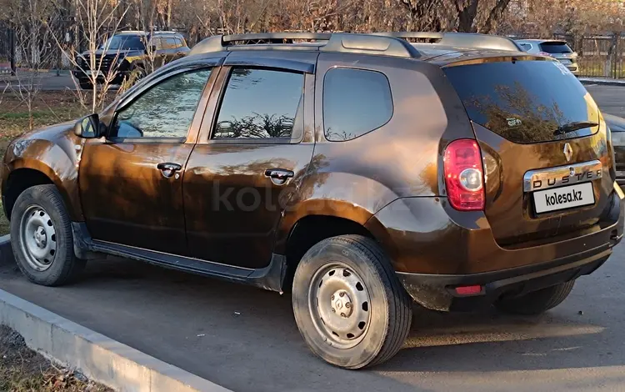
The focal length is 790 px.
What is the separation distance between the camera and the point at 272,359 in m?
4.71

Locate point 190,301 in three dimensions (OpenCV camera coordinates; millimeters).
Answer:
(-894, 772, 5809)

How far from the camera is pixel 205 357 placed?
4.71m

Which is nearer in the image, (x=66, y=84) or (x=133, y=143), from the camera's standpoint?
(x=133, y=143)

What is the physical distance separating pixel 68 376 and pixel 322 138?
1.98 m

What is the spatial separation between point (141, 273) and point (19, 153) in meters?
1.36

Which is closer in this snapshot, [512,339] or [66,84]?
[512,339]

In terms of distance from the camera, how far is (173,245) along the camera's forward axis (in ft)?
17.3

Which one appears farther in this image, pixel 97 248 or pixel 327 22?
pixel 327 22

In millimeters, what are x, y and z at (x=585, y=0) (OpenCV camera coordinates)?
(13136, -9405, 38188)

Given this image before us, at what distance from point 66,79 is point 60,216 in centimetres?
2369

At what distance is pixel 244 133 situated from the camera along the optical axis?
4.95 metres

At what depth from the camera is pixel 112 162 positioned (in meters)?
5.55

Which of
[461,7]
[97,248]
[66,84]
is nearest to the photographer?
[97,248]

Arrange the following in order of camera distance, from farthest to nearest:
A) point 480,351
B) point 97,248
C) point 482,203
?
point 97,248
point 480,351
point 482,203

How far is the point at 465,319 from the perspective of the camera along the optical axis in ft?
17.7

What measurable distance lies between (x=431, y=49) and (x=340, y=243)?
4.26ft

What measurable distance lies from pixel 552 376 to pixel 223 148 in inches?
92.8

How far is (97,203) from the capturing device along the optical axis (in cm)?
568

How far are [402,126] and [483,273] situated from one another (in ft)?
2.90

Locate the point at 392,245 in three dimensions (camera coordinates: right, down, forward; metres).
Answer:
(0.42, 0.26, 4.16)

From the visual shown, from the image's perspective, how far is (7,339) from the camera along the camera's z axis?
5023 millimetres

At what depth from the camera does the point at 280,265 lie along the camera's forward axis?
4.75 meters
